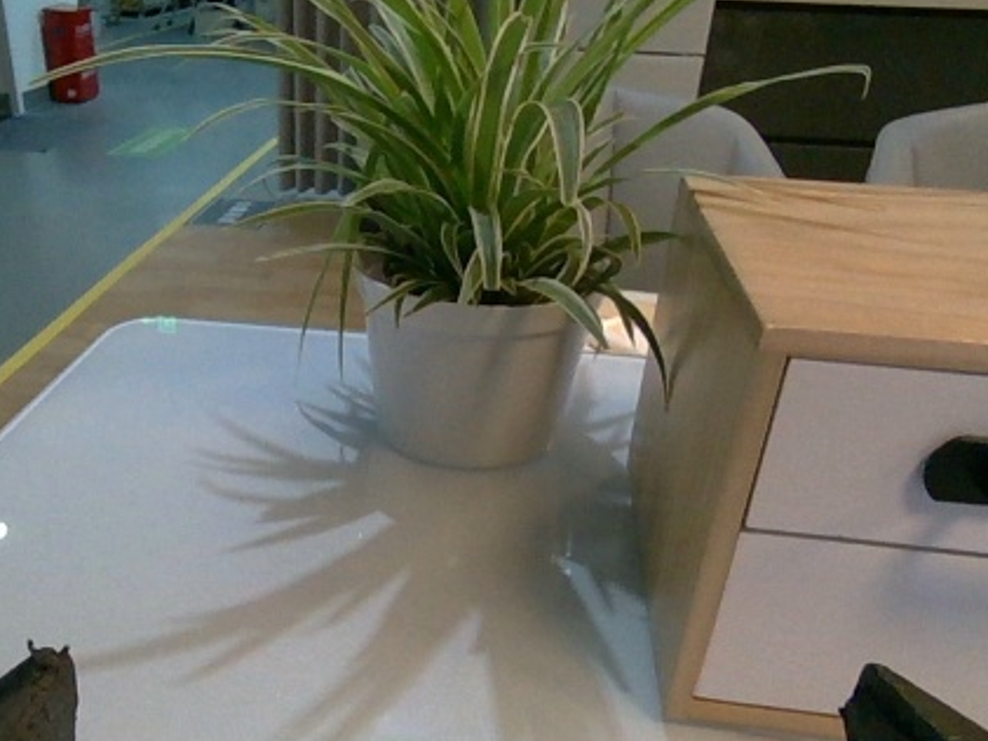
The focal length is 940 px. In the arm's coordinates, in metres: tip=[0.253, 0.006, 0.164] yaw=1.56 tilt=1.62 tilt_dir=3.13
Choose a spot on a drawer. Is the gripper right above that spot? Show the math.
Drawer: pixel (855, 430)
Going straight down, the gripper lands: below the picture
Error right in the picture ≈ 0.188 m
Error up in the picture ≈ 0.259 m
Picture right, in the arm's axes = (cos(yaw), sin(yaw)) = (cos(1.56), sin(1.56)) = (0.011, 1.000)
Picture up, in the arm's axes = (-sin(yaw), cos(yaw)) = (-1.000, 0.011)
Move = error right * picture right + error up * picture up = 0.188 * (0.011, 1.000) + 0.259 * (-1.000, 0.011) = (-0.257, 0.191) m
Target = tip + move = (0.253, 0.006) + (-0.257, 0.191) = (-0.004, 0.197) m
Distance to move = sqrt((-0.257)^2 + 0.191^2) = 0.320 m
Lined up (within 0.02 m)? 0.320 >= 0.02, so no
